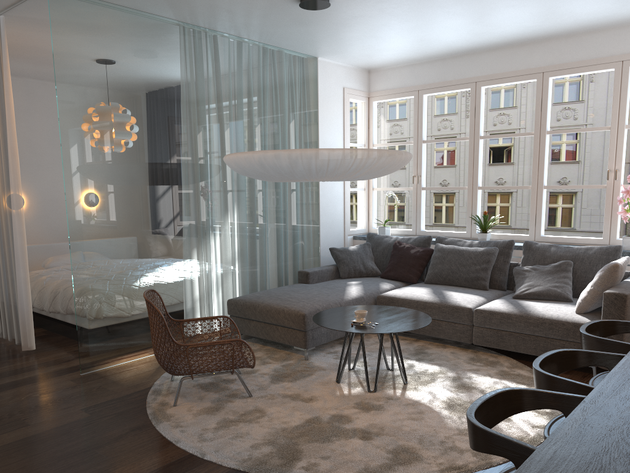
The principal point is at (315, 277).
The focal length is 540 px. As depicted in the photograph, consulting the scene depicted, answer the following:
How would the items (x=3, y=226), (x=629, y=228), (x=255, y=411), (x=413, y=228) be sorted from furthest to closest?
(x=629, y=228) → (x=413, y=228) → (x=3, y=226) → (x=255, y=411)

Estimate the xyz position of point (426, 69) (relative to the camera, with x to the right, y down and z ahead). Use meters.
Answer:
(1.24, -2.32, 6.10)

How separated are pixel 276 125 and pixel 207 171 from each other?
3.35ft

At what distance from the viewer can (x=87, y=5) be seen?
13.0 feet

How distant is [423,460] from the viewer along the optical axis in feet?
9.14

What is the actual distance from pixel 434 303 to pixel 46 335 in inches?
148

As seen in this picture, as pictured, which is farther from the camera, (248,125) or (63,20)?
(248,125)

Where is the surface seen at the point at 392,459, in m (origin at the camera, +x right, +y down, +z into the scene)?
(0.40, 0.94, 2.81)

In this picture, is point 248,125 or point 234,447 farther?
point 248,125

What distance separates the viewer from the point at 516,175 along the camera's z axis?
59090mm

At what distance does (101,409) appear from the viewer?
352cm

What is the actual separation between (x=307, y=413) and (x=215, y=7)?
3150 mm

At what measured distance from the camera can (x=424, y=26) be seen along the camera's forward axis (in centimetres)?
480

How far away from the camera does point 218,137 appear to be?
16.3 ft

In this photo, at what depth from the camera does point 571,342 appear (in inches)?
158

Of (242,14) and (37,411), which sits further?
(242,14)

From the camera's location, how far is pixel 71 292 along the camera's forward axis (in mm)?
4999

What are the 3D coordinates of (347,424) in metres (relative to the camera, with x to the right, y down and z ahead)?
(0.20, 0.87, 3.23)

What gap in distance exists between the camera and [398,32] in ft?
16.4

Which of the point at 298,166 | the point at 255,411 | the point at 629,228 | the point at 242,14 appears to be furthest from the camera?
the point at 629,228

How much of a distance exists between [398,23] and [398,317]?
2.61 meters

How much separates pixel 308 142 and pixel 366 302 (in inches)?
78.0

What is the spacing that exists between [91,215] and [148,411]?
1.61 m
